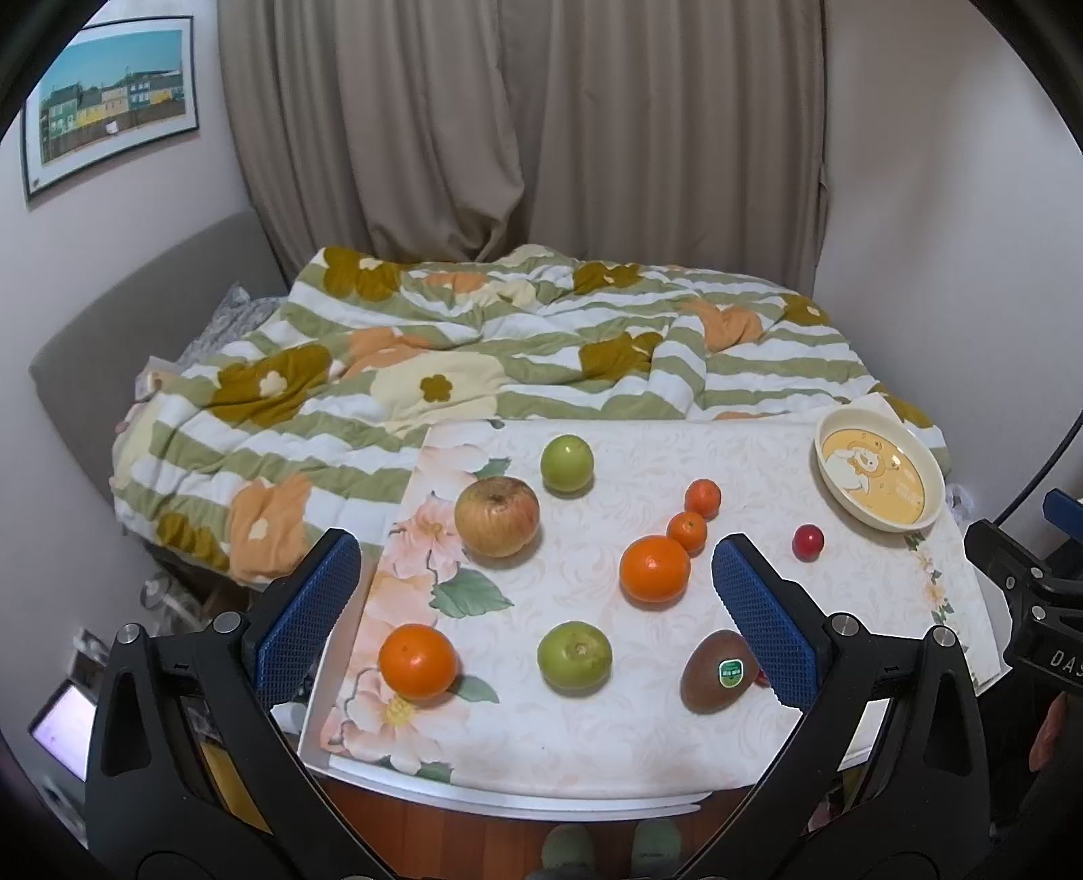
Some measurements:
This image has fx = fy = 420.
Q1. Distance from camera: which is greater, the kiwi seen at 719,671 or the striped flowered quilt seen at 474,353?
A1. The striped flowered quilt

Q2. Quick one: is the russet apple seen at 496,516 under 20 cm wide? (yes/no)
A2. Yes

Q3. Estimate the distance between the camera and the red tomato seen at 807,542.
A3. About 31 cm

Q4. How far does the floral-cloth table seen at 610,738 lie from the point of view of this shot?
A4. About 23 cm

